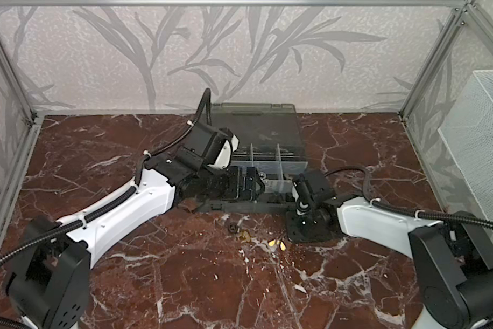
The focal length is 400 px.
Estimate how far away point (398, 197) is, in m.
1.05
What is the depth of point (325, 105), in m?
1.29
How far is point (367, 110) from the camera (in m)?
1.27
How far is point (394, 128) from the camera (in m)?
1.22
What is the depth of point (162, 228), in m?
0.99
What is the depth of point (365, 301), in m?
0.88
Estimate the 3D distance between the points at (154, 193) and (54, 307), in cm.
19.7
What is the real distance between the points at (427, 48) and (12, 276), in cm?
115.2
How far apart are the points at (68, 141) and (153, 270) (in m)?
0.49
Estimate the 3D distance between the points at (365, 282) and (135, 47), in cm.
83.4
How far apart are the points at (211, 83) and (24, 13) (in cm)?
54.1
